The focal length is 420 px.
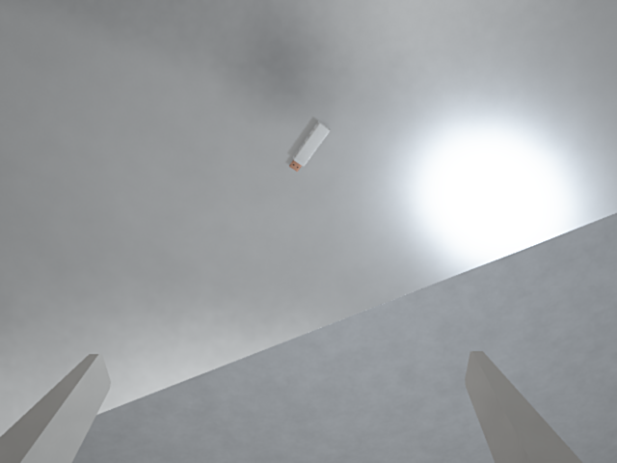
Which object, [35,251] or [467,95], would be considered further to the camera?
[35,251]

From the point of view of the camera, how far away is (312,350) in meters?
1.267

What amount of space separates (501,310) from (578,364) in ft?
1.242

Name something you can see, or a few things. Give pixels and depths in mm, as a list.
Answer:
- plug (309, 146): 319 mm

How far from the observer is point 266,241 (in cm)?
36.5

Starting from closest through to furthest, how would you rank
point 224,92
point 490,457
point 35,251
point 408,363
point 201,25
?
point 201,25, point 224,92, point 35,251, point 408,363, point 490,457

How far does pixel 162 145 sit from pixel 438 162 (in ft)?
0.714

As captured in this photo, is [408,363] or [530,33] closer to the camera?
[530,33]

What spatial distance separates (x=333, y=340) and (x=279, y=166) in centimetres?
99.9

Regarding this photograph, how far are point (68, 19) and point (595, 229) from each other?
1.240m

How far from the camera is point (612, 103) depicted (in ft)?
1.050

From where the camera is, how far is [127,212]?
347 mm

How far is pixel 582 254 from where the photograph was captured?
1139 millimetres

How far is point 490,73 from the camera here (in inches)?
12.05

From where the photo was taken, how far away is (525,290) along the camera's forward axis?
119.1 centimetres

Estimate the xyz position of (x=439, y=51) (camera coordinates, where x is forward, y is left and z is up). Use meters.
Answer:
(0.298, -0.093, 0.128)

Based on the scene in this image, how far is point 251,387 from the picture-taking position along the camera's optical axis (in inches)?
52.39

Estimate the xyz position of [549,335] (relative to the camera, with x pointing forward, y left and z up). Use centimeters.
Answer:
(127.5, -73.7, -31.6)
